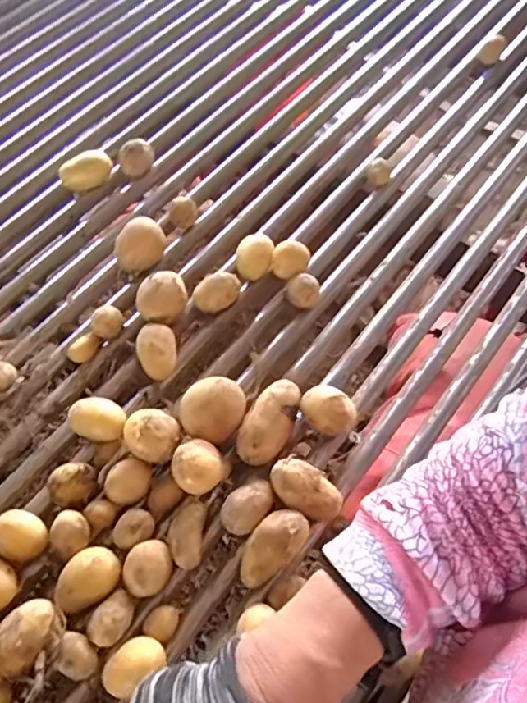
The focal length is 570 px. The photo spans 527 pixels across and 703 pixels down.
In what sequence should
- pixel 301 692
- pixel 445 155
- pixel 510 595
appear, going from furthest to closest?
pixel 445 155
pixel 510 595
pixel 301 692

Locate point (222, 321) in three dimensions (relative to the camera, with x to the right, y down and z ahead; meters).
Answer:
(-0.040, -0.029, 0.555)

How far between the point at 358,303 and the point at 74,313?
0.280 m

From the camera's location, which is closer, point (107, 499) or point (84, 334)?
point (107, 499)

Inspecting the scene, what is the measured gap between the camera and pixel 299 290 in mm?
538

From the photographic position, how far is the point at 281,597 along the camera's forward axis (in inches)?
16.38

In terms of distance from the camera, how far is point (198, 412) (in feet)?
1.502

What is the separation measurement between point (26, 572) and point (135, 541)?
0.092 metres

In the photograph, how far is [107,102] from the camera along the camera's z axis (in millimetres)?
810

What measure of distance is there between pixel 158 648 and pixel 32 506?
0.151 meters

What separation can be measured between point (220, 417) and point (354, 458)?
0.121m

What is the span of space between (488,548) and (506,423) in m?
0.064

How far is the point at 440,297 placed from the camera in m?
0.566

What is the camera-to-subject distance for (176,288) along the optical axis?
0.523 metres

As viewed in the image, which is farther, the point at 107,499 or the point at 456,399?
the point at 456,399

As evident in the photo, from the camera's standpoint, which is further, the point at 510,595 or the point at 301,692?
the point at 510,595

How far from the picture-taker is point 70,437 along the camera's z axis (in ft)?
1.587

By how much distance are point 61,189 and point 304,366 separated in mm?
336

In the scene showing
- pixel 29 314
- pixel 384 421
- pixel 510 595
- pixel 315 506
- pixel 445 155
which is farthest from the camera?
pixel 445 155

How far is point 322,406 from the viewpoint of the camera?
0.472m

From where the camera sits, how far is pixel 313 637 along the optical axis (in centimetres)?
27.2

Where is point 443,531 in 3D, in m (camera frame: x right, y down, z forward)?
(0.090, 0.090, 0.282)

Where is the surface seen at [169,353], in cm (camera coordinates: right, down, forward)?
(-8.4, 0.2, 50.4)
